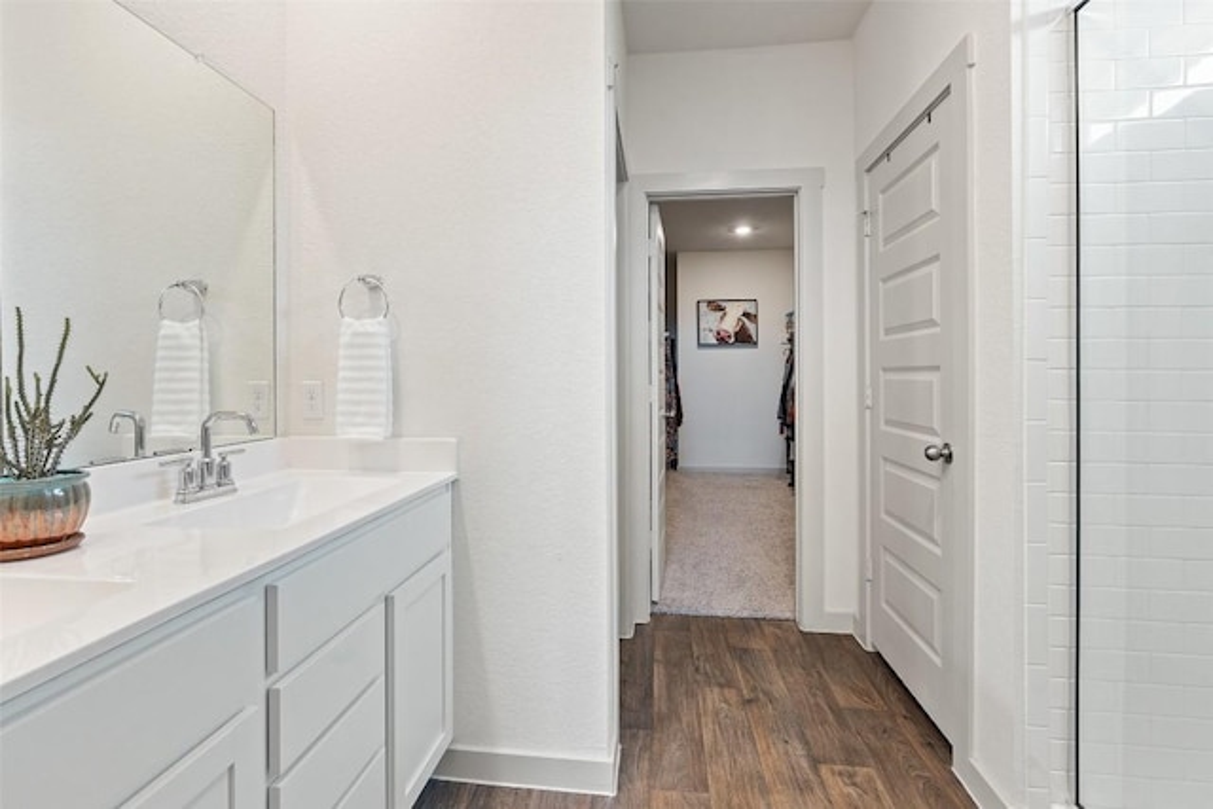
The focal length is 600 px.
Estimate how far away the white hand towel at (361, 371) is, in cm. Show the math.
Opposite edges: (364, 318), (364, 438)
Real span ~ 33.5 cm
Apparent span = 438 - 318 = 120 px
Depth = focal length * real span / apparent span = 600 * 33.5 / 120 = 167.5 cm
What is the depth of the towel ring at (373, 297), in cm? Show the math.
Opposite edges: (336, 301), (390, 301)
Real span ~ 15.6 cm
Apparent span = 390 - 336 = 54 px
Depth = focal length * real span / apparent span = 600 * 15.6 / 54 = 173.3 cm
